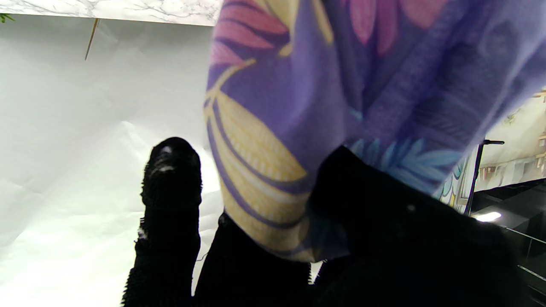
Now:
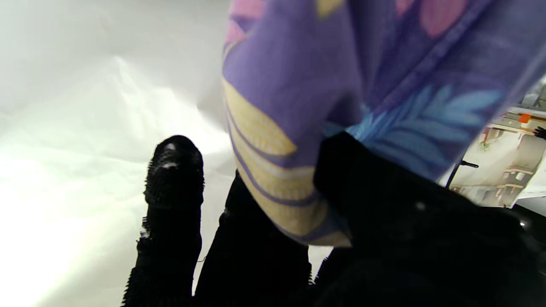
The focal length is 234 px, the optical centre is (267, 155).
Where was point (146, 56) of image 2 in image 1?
[149, 114]
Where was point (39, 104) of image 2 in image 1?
[64, 177]
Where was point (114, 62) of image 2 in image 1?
[122, 127]
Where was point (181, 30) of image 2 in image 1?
[175, 84]
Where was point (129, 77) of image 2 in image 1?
[138, 136]
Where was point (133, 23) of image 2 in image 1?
[133, 88]
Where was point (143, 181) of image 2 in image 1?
hidden
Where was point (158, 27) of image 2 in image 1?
[155, 87]
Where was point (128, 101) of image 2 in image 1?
[140, 157]
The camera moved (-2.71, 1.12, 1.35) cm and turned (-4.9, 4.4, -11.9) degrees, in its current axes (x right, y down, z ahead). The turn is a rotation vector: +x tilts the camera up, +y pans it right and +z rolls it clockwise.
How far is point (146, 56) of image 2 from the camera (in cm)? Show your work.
In image 1: (149, 114)
Lens distortion: small
With the camera's turn undone = (149, 114) rotated by (4.9, -4.4, 11.9) degrees = (137, 64)
Shift in x = 137 - 146 = -9 px, too small to triangulate
Depth by eye: about 48.7 cm
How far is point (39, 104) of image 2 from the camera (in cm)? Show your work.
In image 1: (64, 177)
Lens distortion: small
With the camera's turn undone = (64, 177) rotated by (4.9, -4.4, 11.9) degrees = (31, 110)
Shift in x = 31 - 39 = -8 px, too small to triangulate
Depth by eye: about 42.4 cm
